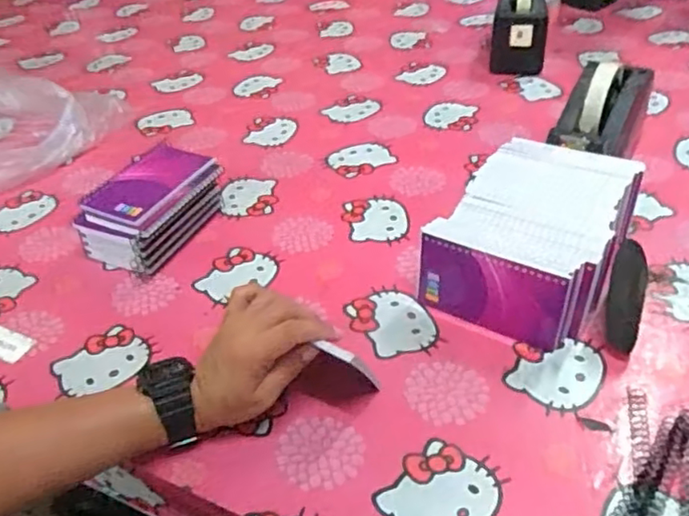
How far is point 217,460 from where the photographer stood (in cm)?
48.5

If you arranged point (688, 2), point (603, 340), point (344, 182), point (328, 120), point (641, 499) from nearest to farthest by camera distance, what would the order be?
1. point (641, 499)
2. point (603, 340)
3. point (344, 182)
4. point (328, 120)
5. point (688, 2)

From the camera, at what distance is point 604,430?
1.559 ft

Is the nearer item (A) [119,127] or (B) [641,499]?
(B) [641,499]

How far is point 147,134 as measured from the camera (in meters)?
0.899

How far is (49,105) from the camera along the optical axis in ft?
3.117

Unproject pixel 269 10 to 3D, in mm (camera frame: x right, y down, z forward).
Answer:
(-149, -493, 1252)

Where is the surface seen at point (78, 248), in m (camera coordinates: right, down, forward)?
(-0.292, -0.010, 0.689)

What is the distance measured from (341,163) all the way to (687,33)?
65.7 cm

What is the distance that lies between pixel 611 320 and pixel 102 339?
0.460m

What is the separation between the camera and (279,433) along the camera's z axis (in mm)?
498

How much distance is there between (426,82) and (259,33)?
0.376m

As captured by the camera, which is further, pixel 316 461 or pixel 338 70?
pixel 338 70

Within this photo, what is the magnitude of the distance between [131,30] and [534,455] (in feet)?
3.689

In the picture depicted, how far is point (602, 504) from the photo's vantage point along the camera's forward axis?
43.2 centimetres

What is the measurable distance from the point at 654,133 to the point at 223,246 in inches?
21.73

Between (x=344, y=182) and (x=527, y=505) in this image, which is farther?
(x=344, y=182)

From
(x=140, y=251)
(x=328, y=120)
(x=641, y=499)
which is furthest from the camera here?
(x=328, y=120)

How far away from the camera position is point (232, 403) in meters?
0.464

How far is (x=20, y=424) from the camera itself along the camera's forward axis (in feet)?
1.439

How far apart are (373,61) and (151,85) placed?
0.364 metres

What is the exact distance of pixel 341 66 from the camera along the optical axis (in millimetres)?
1027

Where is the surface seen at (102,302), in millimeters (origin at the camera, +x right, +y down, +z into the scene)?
(-242, 44, 629)
